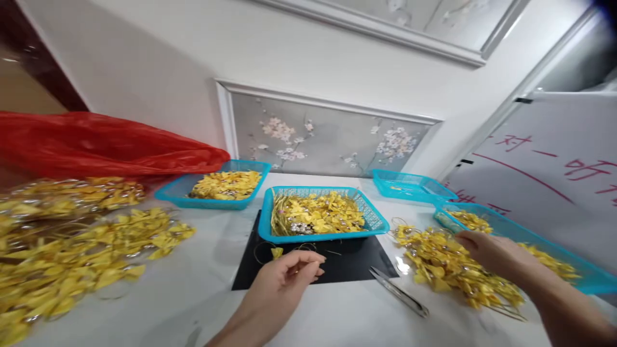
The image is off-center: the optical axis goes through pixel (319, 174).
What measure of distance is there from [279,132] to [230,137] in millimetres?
167

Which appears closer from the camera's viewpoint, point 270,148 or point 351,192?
point 351,192

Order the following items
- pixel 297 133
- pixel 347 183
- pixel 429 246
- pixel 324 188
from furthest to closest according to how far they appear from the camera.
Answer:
pixel 347 183, pixel 297 133, pixel 324 188, pixel 429 246

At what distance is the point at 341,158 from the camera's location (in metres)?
0.637

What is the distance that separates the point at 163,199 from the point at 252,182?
0.685 ft

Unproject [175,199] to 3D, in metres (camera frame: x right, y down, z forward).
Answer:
(-0.353, 0.083, 0.377)

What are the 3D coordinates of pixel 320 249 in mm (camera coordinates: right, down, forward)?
(3, 235, 362)

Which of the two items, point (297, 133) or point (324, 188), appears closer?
point (324, 188)

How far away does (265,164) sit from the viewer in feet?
1.894

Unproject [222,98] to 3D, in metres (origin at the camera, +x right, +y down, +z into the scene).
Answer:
(-0.279, -0.288, 0.442)

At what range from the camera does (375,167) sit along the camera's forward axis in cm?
69.3

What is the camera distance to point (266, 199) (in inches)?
14.91

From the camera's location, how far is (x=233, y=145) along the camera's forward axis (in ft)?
1.780

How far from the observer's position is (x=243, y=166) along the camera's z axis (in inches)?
23.26

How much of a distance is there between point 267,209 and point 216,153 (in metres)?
0.329

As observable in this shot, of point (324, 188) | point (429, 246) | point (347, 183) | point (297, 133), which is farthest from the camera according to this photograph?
point (347, 183)

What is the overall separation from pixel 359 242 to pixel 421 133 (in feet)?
1.938

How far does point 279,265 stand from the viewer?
0.195 metres

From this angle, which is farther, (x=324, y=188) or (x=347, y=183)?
(x=347, y=183)

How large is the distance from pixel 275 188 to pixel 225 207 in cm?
13.6

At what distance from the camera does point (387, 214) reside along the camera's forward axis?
50.5 centimetres

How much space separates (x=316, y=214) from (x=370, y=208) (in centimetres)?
14.6

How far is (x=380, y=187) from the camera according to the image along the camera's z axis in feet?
2.007
